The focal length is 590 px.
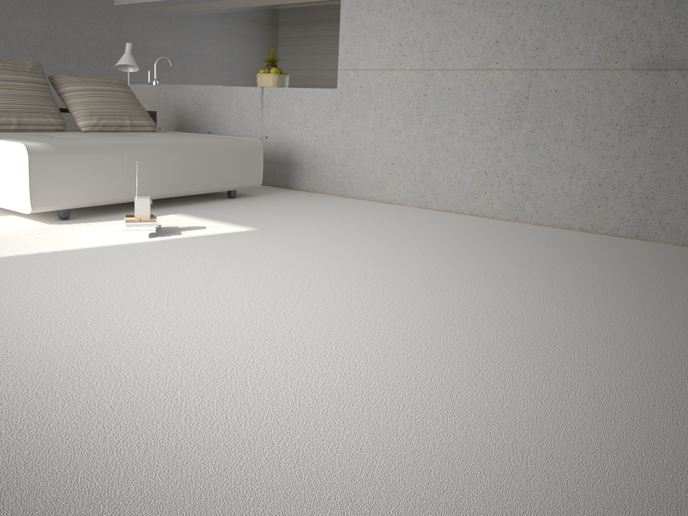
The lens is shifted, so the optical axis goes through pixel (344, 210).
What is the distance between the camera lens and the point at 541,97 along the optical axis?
4.52 metres

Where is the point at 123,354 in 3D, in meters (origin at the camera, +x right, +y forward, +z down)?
(-0.71, 1.92, 0.47)

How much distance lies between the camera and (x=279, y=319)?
230 centimetres

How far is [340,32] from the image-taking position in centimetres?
550

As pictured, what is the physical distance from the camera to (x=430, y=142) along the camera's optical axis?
510cm

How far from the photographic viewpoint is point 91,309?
2319 millimetres

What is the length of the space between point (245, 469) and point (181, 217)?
3.13 meters

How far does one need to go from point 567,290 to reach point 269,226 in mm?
2037

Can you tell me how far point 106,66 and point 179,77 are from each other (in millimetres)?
1296

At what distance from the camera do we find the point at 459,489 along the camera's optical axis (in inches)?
51.4

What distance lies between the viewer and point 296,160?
5964 millimetres

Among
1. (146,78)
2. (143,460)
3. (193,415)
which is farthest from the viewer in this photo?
(146,78)

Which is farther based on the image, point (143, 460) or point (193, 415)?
point (193, 415)

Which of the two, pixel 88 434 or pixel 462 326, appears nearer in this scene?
pixel 88 434

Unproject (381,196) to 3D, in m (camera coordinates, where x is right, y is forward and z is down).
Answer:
(0.34, 5.44, -0.13)

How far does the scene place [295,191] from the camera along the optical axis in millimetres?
5864

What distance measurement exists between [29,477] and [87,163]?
9.91 feet

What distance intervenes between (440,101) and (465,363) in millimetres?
3371

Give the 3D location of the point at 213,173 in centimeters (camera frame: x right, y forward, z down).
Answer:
(-108, 492, -31)

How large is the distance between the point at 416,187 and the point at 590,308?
2.71m

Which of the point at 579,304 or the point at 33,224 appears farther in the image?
the point at 33,224

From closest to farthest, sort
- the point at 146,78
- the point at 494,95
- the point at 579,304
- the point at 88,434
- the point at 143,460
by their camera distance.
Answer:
the point at 143,460 → the point at 88,434 → the point at 579,304 → the point at 494,95 → the point at 146,78

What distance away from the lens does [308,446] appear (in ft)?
4.74
